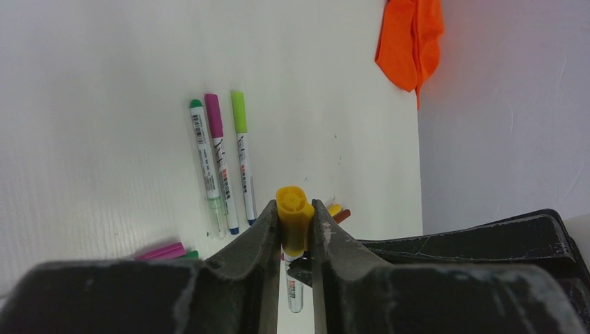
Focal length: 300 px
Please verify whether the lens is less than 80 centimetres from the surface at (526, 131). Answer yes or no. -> Yes.
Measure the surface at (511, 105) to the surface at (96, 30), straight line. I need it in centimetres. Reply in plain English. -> Best guess: 71.0 centimetres.
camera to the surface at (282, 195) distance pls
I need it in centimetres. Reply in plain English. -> It's 11.6 centimetres away.
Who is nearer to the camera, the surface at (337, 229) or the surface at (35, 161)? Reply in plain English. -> The surface at (337, 229) is in front.
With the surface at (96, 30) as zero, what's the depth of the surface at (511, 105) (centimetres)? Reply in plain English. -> The surface at (511, 105) is farther by 39.6 centimetres.
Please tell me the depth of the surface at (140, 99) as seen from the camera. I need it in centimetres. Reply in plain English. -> Depth: 24.3 centimetres.
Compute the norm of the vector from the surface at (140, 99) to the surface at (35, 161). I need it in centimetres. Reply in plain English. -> Estimated: 8.2 centimetres.
